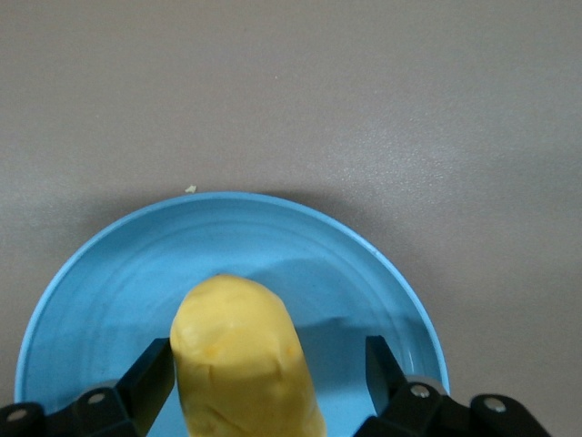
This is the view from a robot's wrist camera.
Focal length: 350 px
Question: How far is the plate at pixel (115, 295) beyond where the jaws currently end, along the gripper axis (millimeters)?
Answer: 12 mm

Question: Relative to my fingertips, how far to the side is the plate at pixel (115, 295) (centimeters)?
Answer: 7.6 cm to the left

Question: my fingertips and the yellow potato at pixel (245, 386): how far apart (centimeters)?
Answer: 3.2 cm

